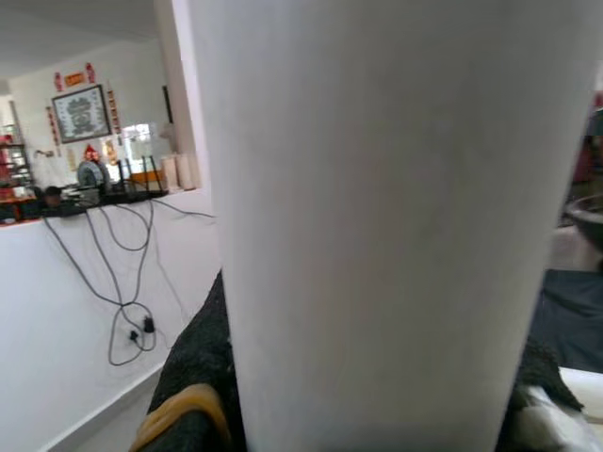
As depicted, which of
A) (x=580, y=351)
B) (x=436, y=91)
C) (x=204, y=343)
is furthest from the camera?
(x=580, y=351)

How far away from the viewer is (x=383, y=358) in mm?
54

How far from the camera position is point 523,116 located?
0.042m

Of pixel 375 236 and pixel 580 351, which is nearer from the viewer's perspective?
pixel 375 236

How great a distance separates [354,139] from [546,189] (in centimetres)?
2.5

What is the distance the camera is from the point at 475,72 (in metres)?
0.041

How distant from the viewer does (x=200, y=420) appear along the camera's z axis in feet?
0.194

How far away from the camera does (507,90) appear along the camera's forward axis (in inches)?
1.63

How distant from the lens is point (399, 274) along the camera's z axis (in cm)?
4.8

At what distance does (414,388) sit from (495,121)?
0.038 metres

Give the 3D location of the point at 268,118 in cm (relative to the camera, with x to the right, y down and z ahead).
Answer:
(-0.4, -1.2, 4.5)

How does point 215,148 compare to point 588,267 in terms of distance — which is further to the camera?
point 588,267

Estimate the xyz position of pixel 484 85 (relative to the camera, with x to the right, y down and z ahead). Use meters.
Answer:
(0.020, -0.015, 0.041)

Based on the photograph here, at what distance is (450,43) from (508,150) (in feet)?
0.045

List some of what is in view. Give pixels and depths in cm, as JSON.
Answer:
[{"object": "leg", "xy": [376, 226], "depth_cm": 4.6}]

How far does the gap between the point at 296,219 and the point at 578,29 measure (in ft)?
0.122

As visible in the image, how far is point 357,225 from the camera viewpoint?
0.046m

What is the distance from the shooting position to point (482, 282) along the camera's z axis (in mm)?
49
